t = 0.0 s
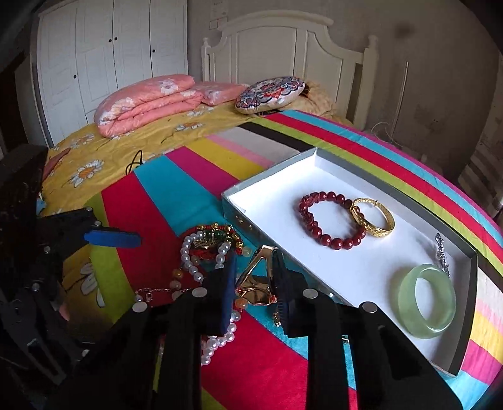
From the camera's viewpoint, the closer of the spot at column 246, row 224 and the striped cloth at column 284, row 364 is the striped cloth at column 284, row 364.
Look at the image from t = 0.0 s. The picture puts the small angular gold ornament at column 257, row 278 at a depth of 4.8 inches.
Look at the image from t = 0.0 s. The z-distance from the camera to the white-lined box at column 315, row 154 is 10.8 inches.
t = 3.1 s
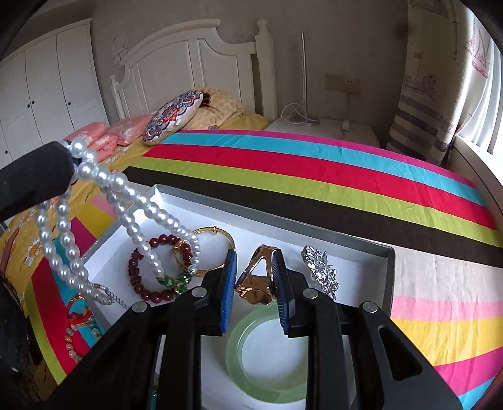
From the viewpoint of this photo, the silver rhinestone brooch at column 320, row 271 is 5.8 inches away.
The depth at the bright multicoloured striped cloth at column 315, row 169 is 11.5 inches.
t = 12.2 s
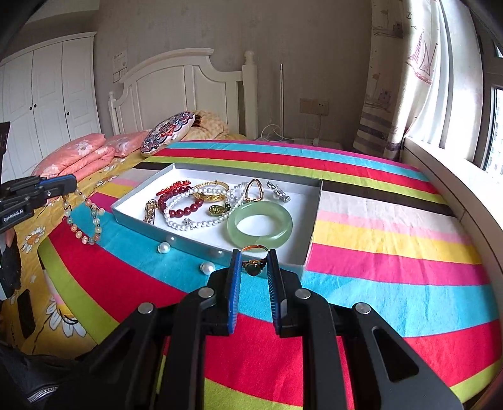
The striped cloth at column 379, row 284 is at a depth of 6.4 inches.
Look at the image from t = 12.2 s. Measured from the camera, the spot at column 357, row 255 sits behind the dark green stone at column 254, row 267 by 2.7 inches.
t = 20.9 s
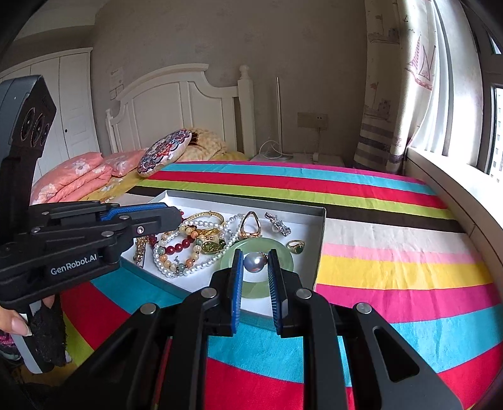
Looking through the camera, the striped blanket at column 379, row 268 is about 7.5 inches away.
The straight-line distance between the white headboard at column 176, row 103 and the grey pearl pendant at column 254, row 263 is 56.2 inches.
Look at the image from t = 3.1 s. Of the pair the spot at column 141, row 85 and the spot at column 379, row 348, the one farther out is the spot at column 141, row 85.
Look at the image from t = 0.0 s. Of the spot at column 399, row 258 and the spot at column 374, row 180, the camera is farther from the spot at column 374, row 180.
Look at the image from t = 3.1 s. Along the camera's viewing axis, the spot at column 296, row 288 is 3.3 inches out.
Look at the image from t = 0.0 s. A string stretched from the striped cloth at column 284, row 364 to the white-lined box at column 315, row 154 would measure 10.4 inches.
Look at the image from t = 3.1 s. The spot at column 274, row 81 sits 34.4 inches from the camera.
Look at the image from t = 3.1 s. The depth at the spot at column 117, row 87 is 49.9 inches.
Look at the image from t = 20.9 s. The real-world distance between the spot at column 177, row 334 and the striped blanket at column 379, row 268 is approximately 9.1 inches.
